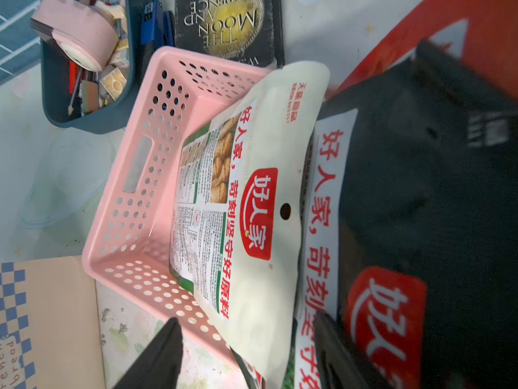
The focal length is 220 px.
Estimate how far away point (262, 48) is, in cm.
28.5
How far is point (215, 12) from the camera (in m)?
0.31
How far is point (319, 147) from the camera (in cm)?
10.4
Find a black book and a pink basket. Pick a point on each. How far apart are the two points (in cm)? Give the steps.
Black book: at (227, 25), depth ≈ 30.1 cm
Pink basket: at (192, 83), depth ≈ 29.5 cm
Offset across the image ≈ 8.9 cm
Depth offset = 30.1 - 29.5 = 0.6 cm
Straight-line distance = √(offset across the image² + depth offset²) = √(8.9² + 0.6²) = 8.9 cm
